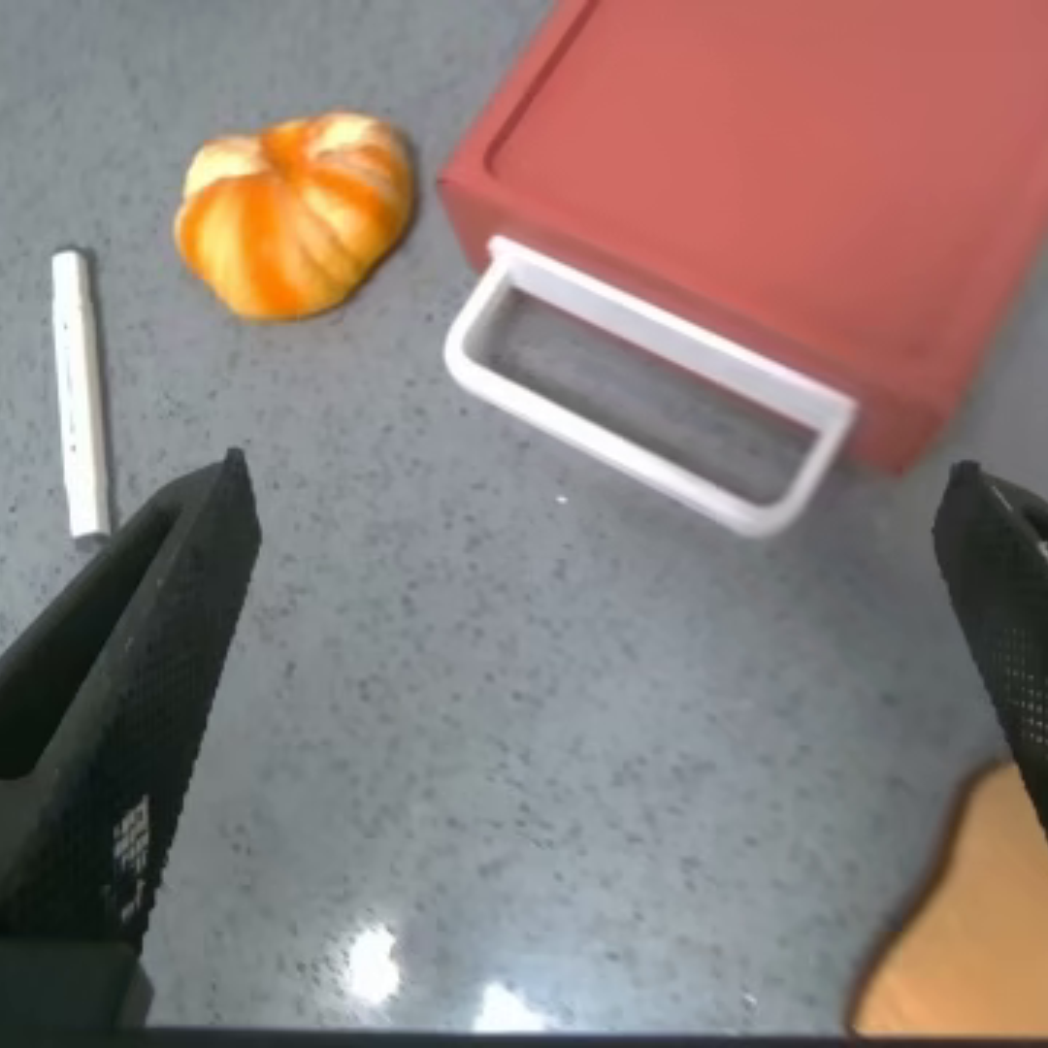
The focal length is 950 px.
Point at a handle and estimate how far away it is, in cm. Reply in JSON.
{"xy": [525, 272], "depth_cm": 36.5}
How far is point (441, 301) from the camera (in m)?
0.42
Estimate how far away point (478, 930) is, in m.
0.35
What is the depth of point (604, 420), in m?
0.39
